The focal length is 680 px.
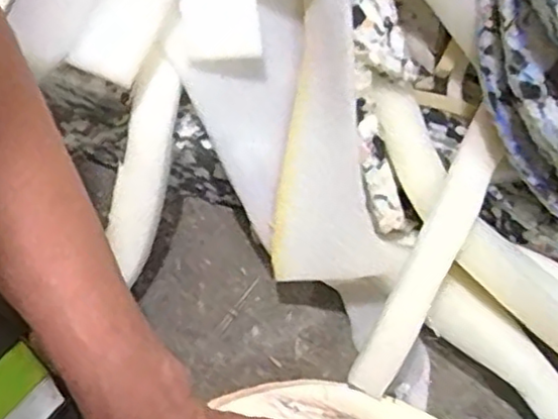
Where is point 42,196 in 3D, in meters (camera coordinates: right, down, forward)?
(-0.108, -0.006, 0.317)

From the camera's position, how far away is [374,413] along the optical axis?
423 mm

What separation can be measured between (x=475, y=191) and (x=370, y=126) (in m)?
0.082

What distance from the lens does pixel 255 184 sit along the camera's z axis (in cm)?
46.9

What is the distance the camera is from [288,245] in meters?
0.461

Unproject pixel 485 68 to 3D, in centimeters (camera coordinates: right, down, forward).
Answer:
(12.9, -8.8, 42.2)

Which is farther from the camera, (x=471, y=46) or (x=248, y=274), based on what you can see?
(x=248, y=274)

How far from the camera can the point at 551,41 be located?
1.220 feet

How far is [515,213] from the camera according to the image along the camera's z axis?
457mm

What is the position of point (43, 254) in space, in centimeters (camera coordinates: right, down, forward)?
(-10.6, 2.0, 31.4)

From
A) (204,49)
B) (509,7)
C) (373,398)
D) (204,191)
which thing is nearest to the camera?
(509,7)

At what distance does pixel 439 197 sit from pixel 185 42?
202 millimetres

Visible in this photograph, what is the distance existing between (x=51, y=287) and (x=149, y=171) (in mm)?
180

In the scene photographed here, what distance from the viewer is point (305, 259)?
0.456m

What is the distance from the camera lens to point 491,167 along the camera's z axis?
0.451 metres

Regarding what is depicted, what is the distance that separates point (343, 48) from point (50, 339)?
25.6 centimetres

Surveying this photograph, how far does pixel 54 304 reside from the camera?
1.030ft

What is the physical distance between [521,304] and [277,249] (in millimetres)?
163

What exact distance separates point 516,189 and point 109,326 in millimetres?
286

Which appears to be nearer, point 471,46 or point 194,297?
point 471,46

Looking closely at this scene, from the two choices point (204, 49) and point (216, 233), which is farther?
point (216, 233)

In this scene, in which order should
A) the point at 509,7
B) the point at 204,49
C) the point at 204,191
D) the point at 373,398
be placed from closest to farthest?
the point at 509,7 → the point at 373,398 → the point at 204,49 → the point at 204,191

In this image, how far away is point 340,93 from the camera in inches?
17.68
